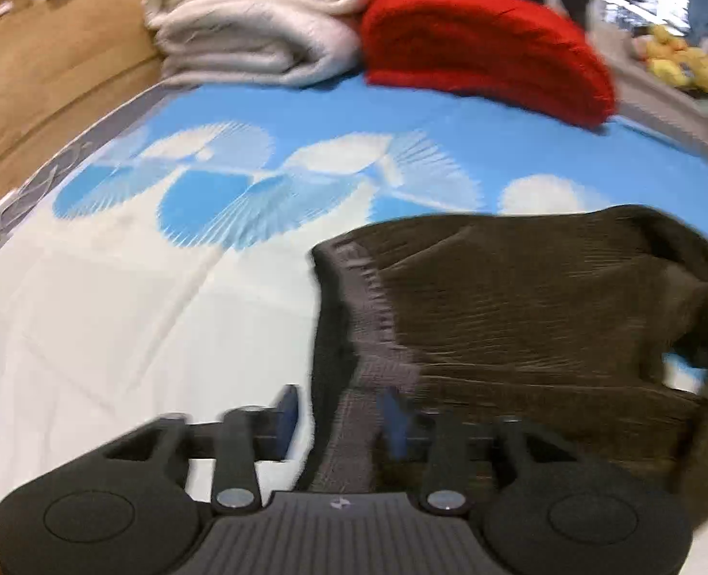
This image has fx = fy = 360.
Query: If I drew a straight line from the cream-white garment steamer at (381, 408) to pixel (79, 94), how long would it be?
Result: no cream-white garment steamer visible
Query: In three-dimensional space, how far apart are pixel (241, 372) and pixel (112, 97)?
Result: ~90.9 cm
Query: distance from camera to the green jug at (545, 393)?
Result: not in frame
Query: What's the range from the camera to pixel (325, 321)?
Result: ~30.0 cm
